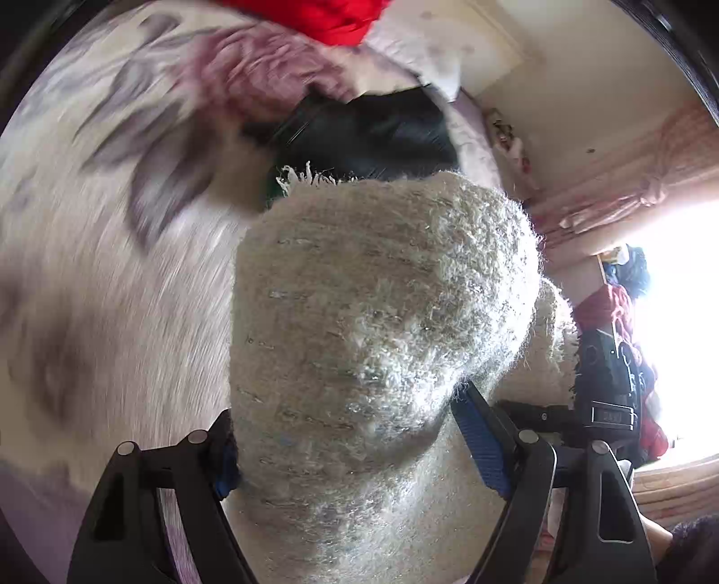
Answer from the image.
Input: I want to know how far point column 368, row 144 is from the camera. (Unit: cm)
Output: 28.9cm
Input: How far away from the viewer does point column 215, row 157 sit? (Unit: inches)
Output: 11.8in
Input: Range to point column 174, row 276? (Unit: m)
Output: 0.251m
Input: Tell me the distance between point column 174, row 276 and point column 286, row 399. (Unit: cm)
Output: 26.7cm
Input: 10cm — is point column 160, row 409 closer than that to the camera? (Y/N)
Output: N
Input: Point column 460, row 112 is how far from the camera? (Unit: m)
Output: 0.910m
